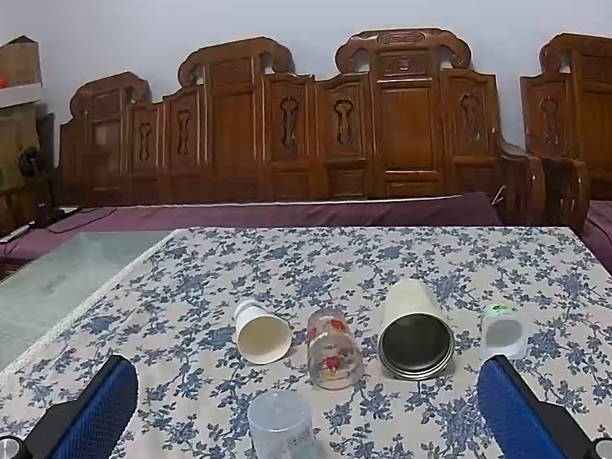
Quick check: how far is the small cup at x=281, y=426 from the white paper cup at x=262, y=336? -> ~21.0 cm
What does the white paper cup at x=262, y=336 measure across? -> ~8.3 cm
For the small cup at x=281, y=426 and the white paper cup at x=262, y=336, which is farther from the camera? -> The white paper cup
